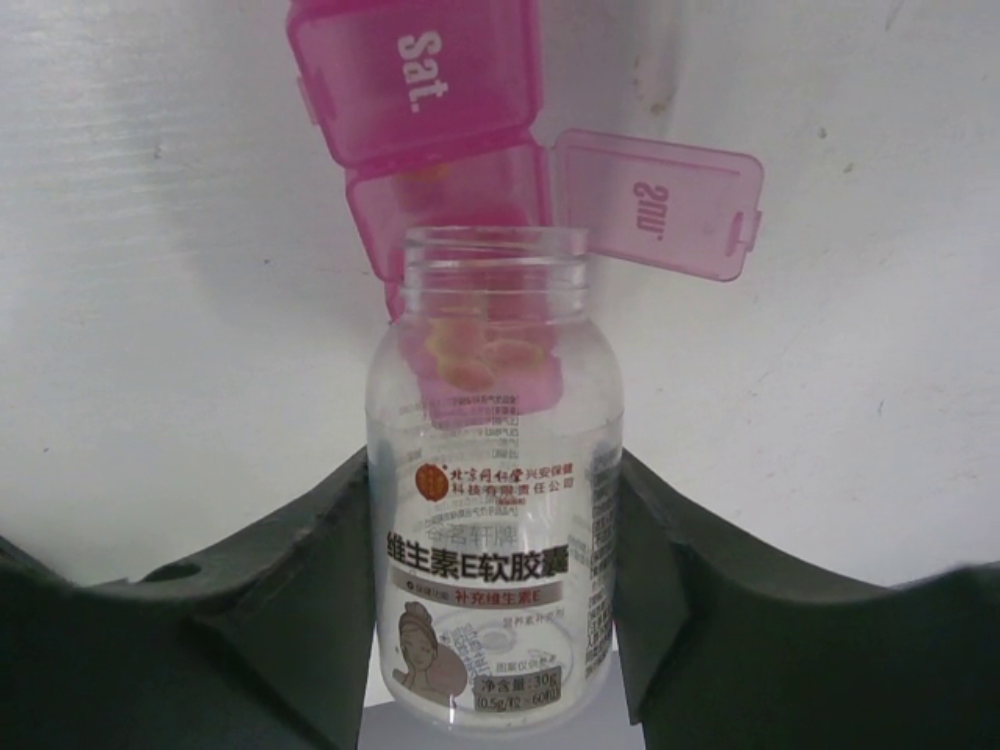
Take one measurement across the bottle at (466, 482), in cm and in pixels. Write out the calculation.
Physical size ≈ 4.6 cm
Edges: (371, 482), (616, 482)
Size in the image = 616 - 371 = 245 px
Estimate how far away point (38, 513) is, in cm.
20.1
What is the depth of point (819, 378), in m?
0.236
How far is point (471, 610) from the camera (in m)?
0.108
